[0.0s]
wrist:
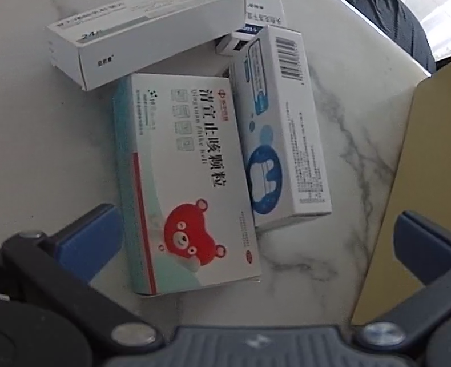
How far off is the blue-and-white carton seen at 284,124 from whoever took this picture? 253 mm
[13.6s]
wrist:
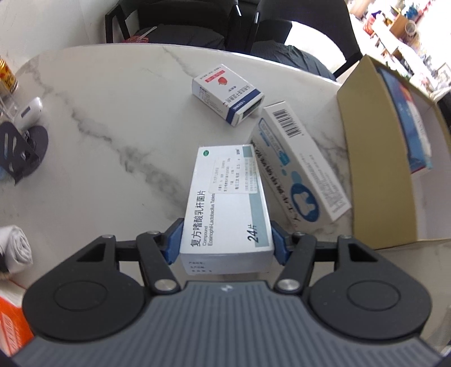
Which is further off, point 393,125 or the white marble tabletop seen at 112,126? The white marble tabletop seen at 112,126
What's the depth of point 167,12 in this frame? 745 mm
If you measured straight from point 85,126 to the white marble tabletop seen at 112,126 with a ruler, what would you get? 47 mm
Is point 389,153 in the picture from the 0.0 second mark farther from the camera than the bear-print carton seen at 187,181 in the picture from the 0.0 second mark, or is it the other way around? Point 389,153 in the picture from the 0.0 second mark
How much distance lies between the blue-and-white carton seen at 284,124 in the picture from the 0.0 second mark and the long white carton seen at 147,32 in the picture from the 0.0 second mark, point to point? 104 mm
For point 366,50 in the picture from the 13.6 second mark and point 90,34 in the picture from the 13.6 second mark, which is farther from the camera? Point 366,50 in the picture from the 13.6 second mark
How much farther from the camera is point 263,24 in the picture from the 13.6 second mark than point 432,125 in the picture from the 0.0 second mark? 390 mm
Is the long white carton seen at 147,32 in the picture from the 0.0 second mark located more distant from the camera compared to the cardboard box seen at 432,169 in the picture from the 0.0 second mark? No
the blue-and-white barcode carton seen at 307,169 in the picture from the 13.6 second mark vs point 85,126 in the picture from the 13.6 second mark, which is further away Point 85,126 in the picture from the 13.6 second mark
